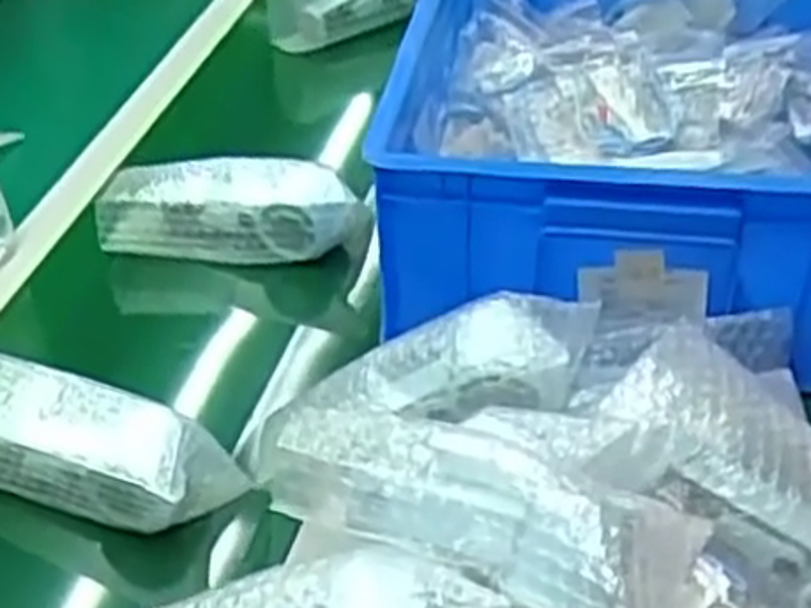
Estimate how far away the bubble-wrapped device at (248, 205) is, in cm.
97.6
